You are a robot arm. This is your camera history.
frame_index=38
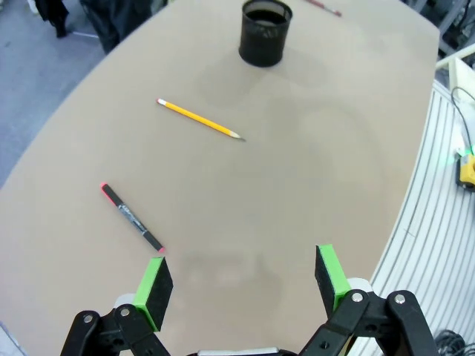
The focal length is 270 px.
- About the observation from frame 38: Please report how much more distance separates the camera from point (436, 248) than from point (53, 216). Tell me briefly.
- Depth-wise, point (436, 248) exceeds point (53, 216) by 151 mm.
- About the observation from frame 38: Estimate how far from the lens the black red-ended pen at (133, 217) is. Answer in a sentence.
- The distance between the camera and the black red-ended pen at (133, 217) comes out to 352 mm.
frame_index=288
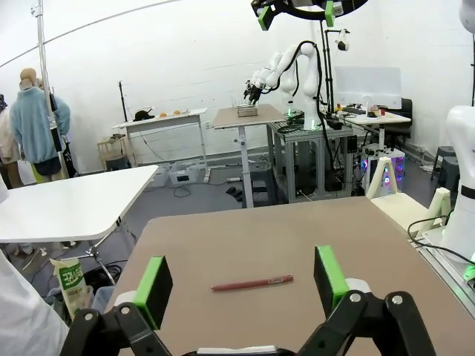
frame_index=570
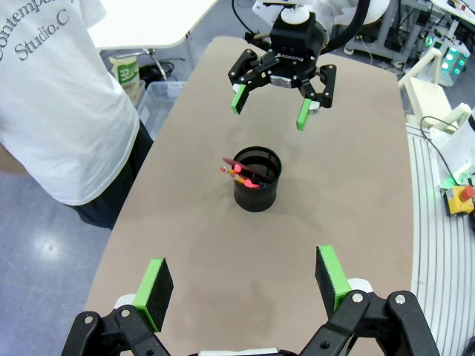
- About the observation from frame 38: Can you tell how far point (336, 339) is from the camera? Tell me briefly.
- Point (336, 339) is at a depth of 75 mm.
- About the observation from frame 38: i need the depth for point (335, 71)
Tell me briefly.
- Point (335, 71) has a depth from the camera of 458 mm.
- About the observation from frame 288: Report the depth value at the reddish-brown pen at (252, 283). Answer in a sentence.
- The scene depth at the reddish-brown pen at (252, 283) is 440 mm.
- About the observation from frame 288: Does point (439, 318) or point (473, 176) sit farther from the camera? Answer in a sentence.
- Of point (439, 318) and point (473, 176), the one with the larger depth is point (473, 176).
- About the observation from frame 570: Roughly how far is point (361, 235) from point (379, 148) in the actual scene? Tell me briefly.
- As the crow flies, point (361, 235) to point (379, 148) is 226 mm.
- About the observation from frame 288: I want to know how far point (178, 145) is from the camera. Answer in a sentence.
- As far as I can tell, point (178, 145) is 3996 mm from the camera.
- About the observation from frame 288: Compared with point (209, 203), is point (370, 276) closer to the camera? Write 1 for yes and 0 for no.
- 1
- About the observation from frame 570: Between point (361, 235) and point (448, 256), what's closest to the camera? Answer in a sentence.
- Measured from the camera, the closer of point (361, 235) and point (448, 256) is point (361, 235).
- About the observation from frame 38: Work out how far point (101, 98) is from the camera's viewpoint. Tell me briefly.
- Point (101, 98) has a depth from the camera of 416 mm.
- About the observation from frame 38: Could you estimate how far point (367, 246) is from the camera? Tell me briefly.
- Looking through the camera, point (367, 246) is about 367 mm away.
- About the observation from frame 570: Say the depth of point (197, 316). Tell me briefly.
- Point (197, 316) appears at a camera distance of 420 mm.
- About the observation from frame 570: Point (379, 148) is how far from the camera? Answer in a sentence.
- The distance between the camera and point (379, 148) comes out to 573 mm.
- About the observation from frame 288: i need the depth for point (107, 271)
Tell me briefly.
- The camera sees point (107, 271) at a depth of 1666 mm.
